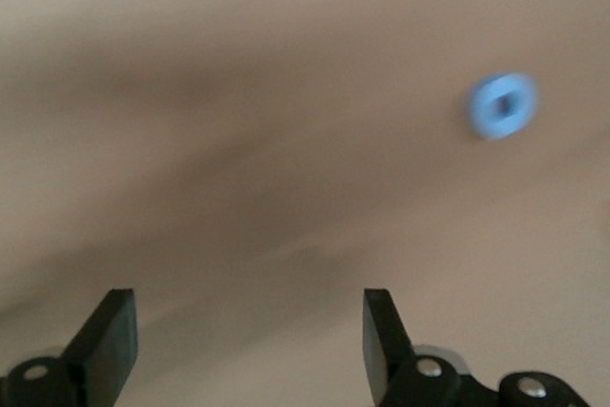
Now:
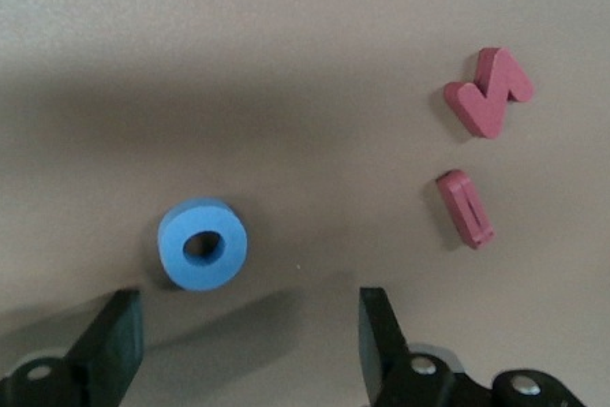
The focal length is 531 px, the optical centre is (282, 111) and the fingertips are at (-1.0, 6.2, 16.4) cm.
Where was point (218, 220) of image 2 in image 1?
[516, 84]
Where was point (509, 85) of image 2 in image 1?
out of view
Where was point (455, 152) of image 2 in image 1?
out of view
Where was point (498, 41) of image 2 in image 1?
out of view
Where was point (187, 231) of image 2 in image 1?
[494, 94]
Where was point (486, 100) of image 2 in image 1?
out of view
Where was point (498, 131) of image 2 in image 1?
out of view
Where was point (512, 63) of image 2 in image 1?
out of view
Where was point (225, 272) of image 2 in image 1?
[517, 123]
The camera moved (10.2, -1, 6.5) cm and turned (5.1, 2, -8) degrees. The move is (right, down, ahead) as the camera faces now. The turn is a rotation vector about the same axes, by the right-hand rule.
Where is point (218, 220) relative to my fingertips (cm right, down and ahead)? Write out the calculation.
Match in image 1: (516, 84)
Lens distortion: small
With the camera's turn undone = (516, 84) rotated by (-5.1, -2, 8) degrees = (493, 162)
Parallax in x = 493 - 218 = 275 px
Pixels from centre = 493 - 282 = 211 px
Depth = (focal length · move right - pixels from centre · move ahead) / parallax = (531 · 10.2 - 211 · 6.5) / 275 = (5416.2 - 1371.5) / 275 = 4044.7 / 275 = 14.7 cm
Right of the camera = (x - centre x) · depth / focal length = (218 - 282) · 14.7 / 531 = -1.8 cm
Down from the camera = (y - centre y) · depth / focal length = (220 - 111) · 14.7 / 531 = 3.0 cm
From the fingertips = (right, down, depth) - fingertips = (-1.8, 3.0, 14.7) - (-1.0, 6.2, 16.4) = (-0.8, -3.2, -1.7) cm
If I closed now, would that point be between the fingertips? no
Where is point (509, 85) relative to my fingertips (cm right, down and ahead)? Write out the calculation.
Match in image 1: out of view, so can't triangulate
Estimated depth ≈ 17.2 cm
Right of the camera = (x - centre x) · depth / focal length = (509 - 282) · 17.2 / 531 = 7.4 cm
Down from the camera = (y - centre y) · depth / focal length = (85 - 111) · 17.2 / 531 = -0.8 cm
From the fingertips = (right, down, depth) - fingertips = (7.4, -0.8, 17.2) - (-1.0, 6.2, 16.4) = (8.4, -7.0, 0.8) cm
If I closed now, would that point be between the fingertips? no
